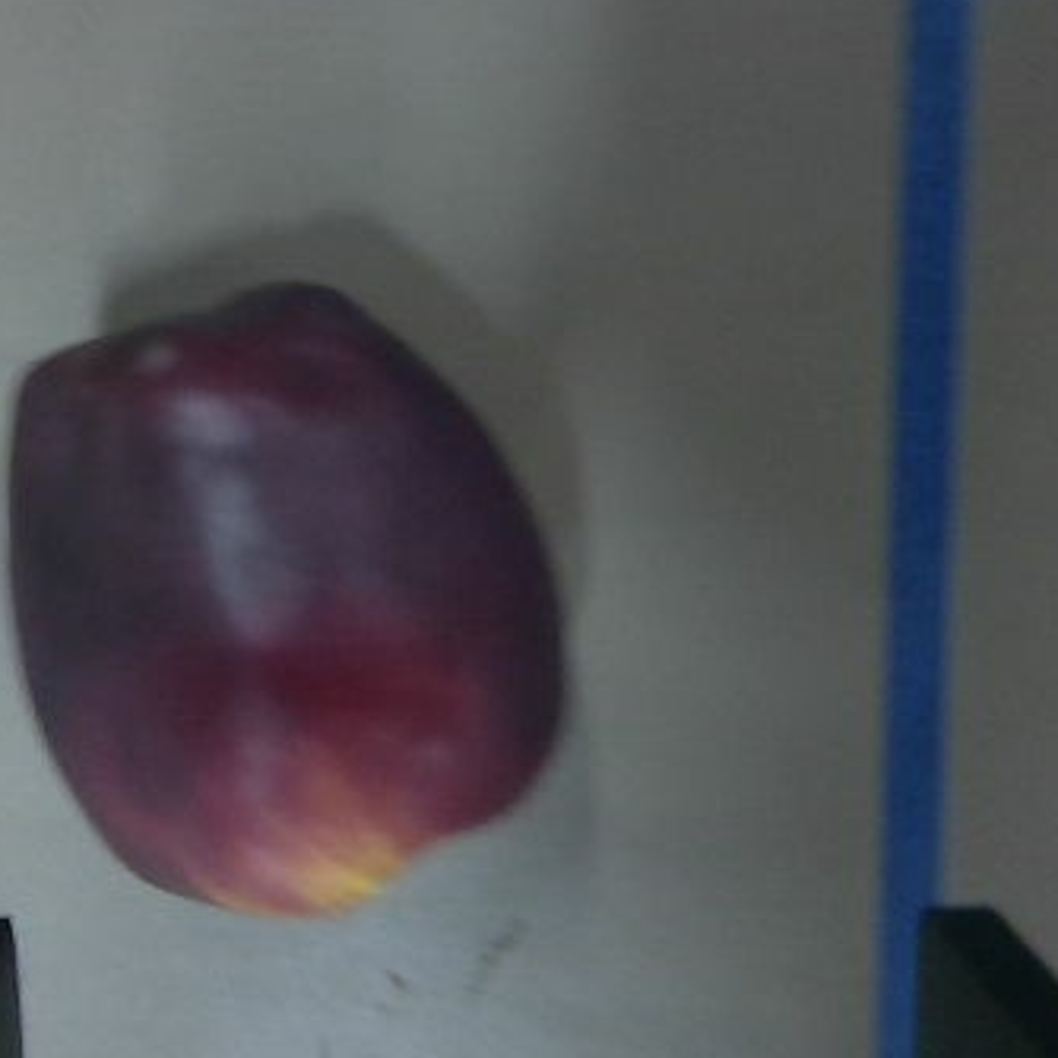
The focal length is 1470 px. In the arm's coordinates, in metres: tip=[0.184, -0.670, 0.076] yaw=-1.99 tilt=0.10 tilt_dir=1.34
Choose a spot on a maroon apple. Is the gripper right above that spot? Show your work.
Maroon apple: at (283, 603)
Spot straight below the gripper: (468, 777)
Error right in the picture: about -0.025 m
Error up in the picture: about 0.027 m
Picture right, in the arm's axes = (cos(yaw), sin(yaw)) = (cos(-1.99), sin(-1.99)) = (-0.407, -0.913)
Picture up, in the arm's axes = (-sin(yaw), cos(yaw)) = (0.913, -0.407)
Move = error right * picture right + error up * picture up = -0.025 * (-0.407, -0.913) + 0.027 * (0.913, -0.407) = (0.035, 0.012) m
New position = tip + move = (0.184, -0.670) + (0.035, 0.012) = (0.219, -0.658) m
Distance to move = sqrt(0.035^2 + 0.012^2) = 0.037 m
Lined up (within 0.02 m)? 0.037 >= 0.02, so no
